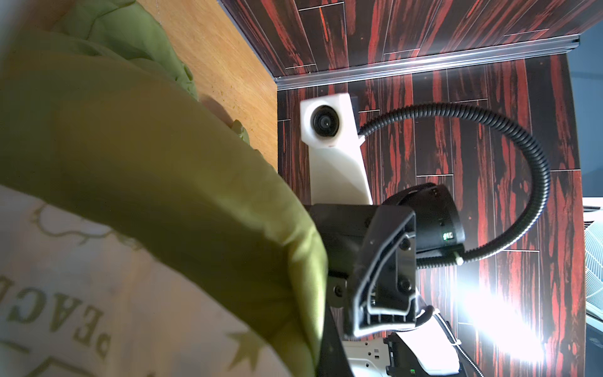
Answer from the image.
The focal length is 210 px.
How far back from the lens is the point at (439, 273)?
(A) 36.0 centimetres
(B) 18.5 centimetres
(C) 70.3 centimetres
(C) 70.3 centimetres
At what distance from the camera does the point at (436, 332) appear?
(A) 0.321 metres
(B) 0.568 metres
(A) 0.321 metres
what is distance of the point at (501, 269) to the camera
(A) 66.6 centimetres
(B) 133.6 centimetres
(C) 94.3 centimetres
(A) 66.6 centimetres
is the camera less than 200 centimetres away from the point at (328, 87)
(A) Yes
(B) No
(A) Yes
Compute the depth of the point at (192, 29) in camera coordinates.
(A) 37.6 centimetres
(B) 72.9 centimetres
(A) 37.6 centimetres
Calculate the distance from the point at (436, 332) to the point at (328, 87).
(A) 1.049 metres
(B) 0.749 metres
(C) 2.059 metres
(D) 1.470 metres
(B) 0.749 metres
